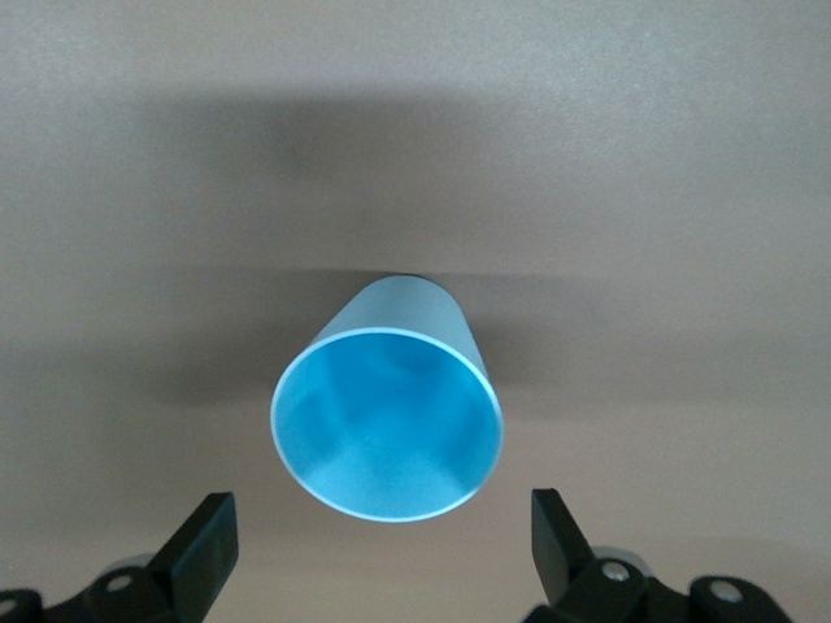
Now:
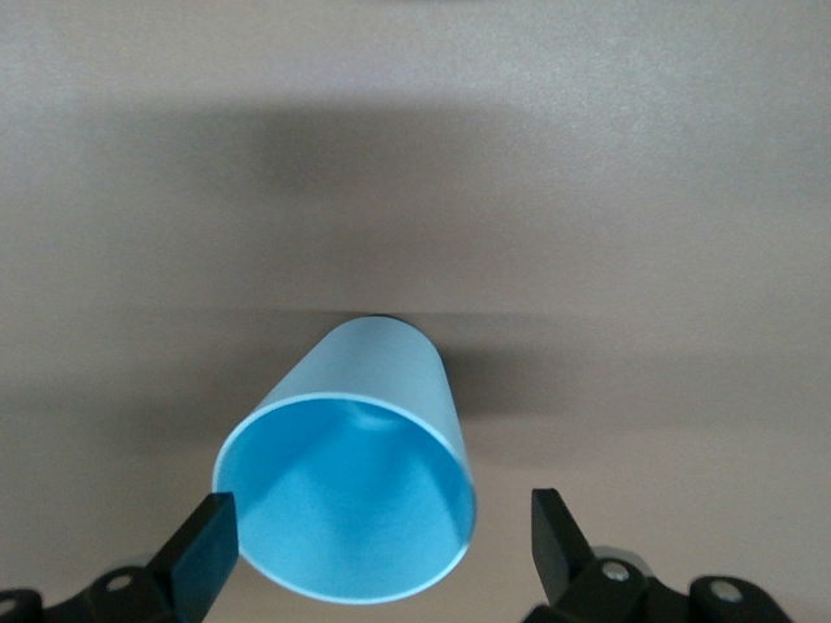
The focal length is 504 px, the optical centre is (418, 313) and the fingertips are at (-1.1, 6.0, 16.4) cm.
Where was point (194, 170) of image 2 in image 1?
[227, 150]
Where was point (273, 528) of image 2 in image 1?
[315, 458]
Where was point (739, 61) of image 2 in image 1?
[742, 43]
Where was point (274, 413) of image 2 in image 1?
[329, 347]
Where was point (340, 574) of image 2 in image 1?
[374, 498]
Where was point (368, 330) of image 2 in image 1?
[398, 287]
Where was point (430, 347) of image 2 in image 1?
[454, 304]
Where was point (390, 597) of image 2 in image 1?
[415, 517]
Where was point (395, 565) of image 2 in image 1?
[422, 492]
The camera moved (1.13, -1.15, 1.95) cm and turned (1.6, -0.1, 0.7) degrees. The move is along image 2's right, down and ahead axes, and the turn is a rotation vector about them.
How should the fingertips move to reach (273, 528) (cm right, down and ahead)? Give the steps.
Same point in image 1: (315, 458)
Lens distortion: small
Without the rotation = (315, 458) rotated by (-1.6, 0.1, -0.7) degrees = (317, 475)
Parallax in y = 475 - 528 = -53 px
Pixels from centre = 475 - 313 = 162 px
Depth = (focal length * move down - pixels from centre * move ahead) / parallax = (504 * (-1.15) - 162 * 1.95) / (-53) = (-579.6 - 315.9) / (-53) = -895.5 / (-53) = 16.9 cm
Right of the camera = (x - centre x) * depth / focal length = (273 - 418) * 16.9 / 504 = -4.9 cm
Down from the camera = (y - centre y) * depth / focal length = (528 - 313) * 16.9 / 504 = 7.2 cm
Offset = (right, down, depth) - fingertips = (-4.9, 7.2, 16.9) - (-1.1, 6.0, 16.4) = (-3.8, 1.2, 0.5) cm
Between the fingers? maybe
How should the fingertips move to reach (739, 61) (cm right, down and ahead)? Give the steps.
Same point in image 1: (742, 43)
Lens distortion: small
Without the rotation = (742, 43) rotated by (-1.6, 0.1, -0.7) degrees = (735, 57)
Parallax in x = 735 - 739 = -4 px, too small to triangulate
Estimated depth: about 16.9 cm
Right of the camera: about 10.9 cm
Down from the camera: about -8.6 cm
Offset = (right, down, depth) - fingertips = (10.9, -8.6, 16.9) - (-1.1, 6.0, 16.4) = (12.0, -14.6, 0.5) cm
Between the fingers? no
